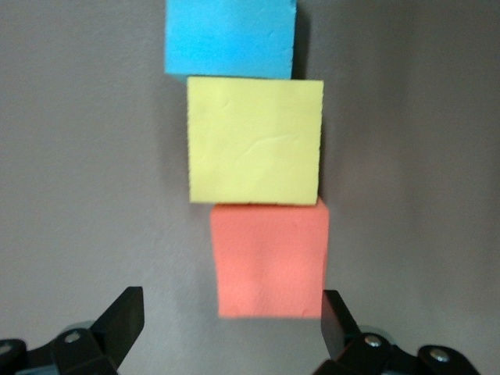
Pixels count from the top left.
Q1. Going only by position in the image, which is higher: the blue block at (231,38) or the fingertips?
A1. the blue block at (231,38)

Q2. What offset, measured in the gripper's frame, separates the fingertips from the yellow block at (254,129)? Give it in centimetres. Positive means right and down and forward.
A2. (+1.1, -9.3, -1.0)

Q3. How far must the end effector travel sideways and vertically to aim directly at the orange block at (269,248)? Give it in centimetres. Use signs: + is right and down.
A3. (+1.9, -3.3)

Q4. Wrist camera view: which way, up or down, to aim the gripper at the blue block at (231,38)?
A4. up

